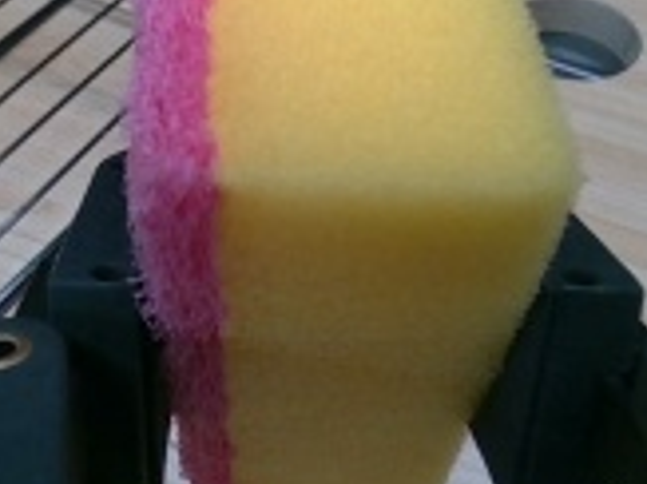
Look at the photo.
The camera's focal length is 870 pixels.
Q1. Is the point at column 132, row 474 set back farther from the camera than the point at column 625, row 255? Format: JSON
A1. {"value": false}

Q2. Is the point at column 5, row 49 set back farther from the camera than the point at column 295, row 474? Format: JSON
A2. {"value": true}

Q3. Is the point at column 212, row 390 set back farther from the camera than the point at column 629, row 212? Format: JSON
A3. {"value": false}

